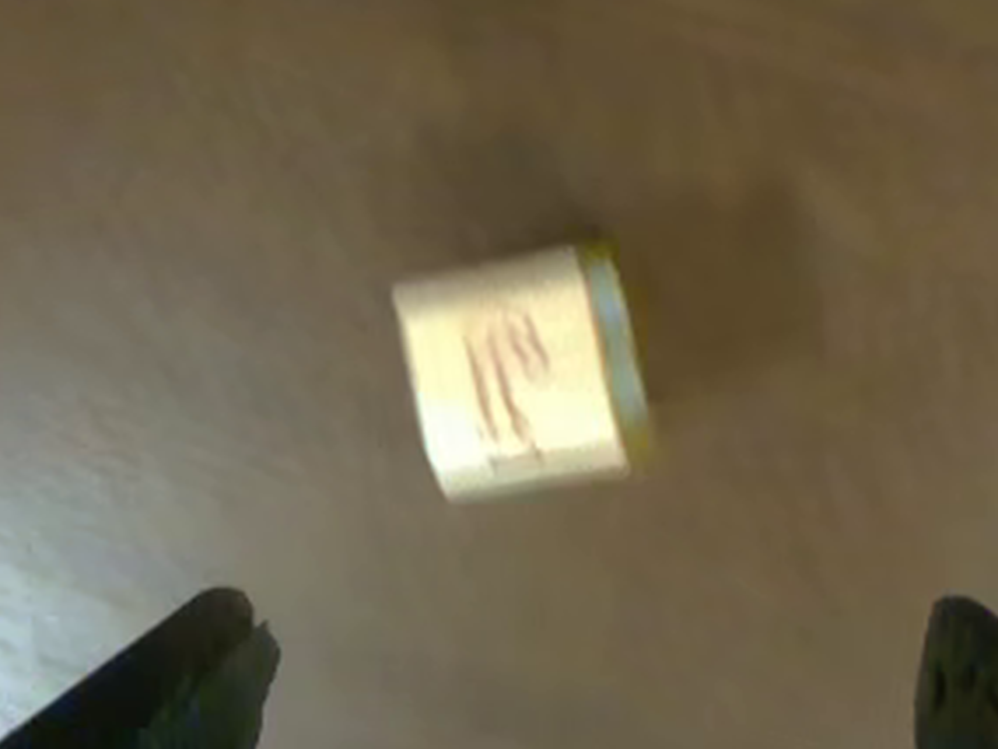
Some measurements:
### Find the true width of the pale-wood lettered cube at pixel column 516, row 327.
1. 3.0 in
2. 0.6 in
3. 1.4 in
3. 1.4 in

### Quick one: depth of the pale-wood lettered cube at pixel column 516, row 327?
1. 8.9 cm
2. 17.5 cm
2. 17.5 cm

